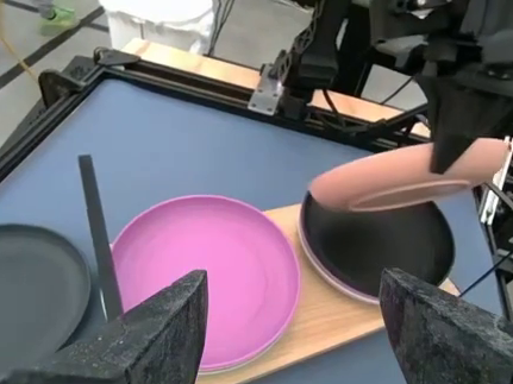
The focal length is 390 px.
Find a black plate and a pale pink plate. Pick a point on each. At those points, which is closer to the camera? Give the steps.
Black plate: pixel (377, 244), depth ≈ 49.6 cm
Pale pink plate: pixel (395, 181), depth ≈ 31.8 cm
Depths: 31.8 < 49.6
Answer: pale pink plate
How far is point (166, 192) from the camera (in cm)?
57.7
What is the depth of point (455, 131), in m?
0.28
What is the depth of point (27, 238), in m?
0.46
